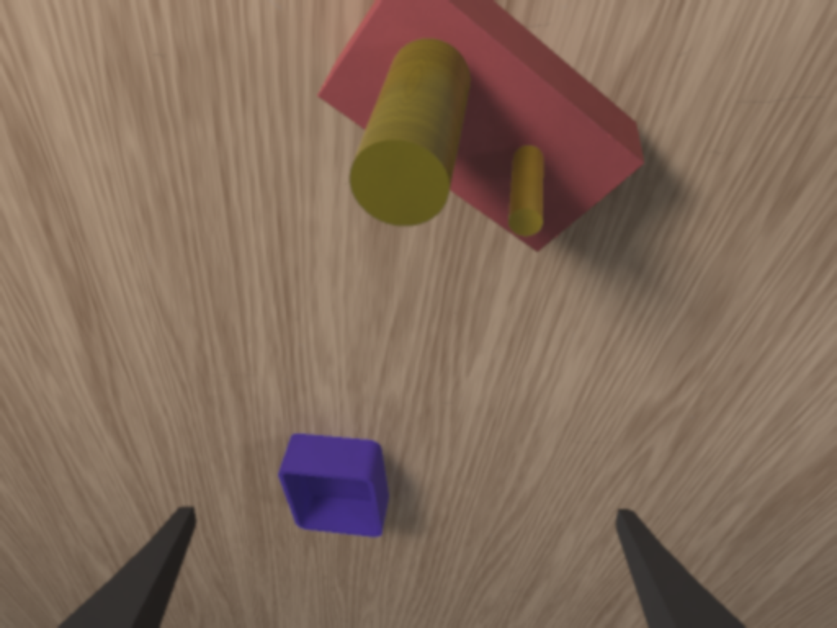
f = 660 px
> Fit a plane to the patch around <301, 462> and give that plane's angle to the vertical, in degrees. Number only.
0
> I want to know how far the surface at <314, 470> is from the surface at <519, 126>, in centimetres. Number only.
25
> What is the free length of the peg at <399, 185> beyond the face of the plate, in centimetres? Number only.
6
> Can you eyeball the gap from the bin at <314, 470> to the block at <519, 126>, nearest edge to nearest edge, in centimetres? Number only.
19
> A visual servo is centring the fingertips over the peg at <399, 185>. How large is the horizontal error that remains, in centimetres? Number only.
3
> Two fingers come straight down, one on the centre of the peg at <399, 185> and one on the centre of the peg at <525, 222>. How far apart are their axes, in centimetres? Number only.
4
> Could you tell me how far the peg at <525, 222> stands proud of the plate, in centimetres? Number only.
4
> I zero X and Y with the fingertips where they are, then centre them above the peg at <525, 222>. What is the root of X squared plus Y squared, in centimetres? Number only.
2
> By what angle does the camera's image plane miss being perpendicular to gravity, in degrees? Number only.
45
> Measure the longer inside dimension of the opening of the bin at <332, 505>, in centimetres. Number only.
7
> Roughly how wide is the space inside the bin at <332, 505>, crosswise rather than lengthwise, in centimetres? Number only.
5
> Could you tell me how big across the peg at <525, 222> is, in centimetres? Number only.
1
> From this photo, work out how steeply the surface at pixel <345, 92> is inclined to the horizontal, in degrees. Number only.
0
